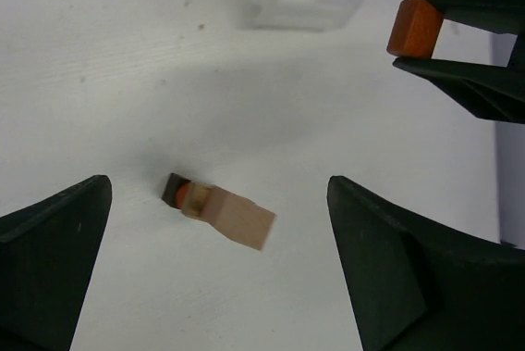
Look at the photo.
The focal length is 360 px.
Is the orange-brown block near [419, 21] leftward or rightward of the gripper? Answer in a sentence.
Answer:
Relative to the gripper, the orange-brown block near [419, 21] is on the right.
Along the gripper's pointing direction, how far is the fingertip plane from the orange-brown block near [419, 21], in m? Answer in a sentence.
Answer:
Along the tool axis, the orange-brown block near [419, 21] sits beyond the tool tip by 0.116 m.
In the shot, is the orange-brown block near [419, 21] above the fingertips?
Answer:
Yes.
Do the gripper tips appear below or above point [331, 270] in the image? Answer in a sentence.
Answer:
In the image, the gripper tips are above point [331, 270].
